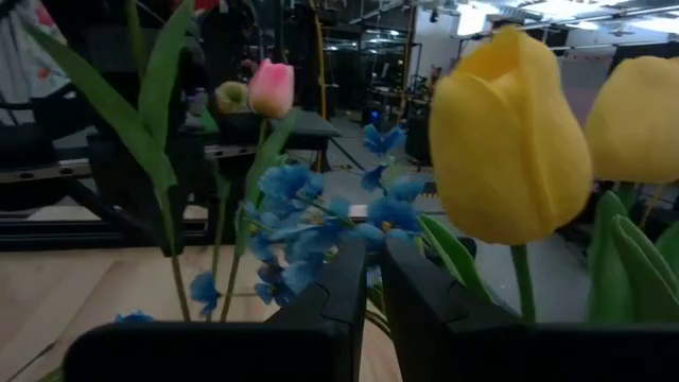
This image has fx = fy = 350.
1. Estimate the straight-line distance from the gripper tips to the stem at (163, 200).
15.8 cm.
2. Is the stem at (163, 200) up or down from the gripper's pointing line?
Down.
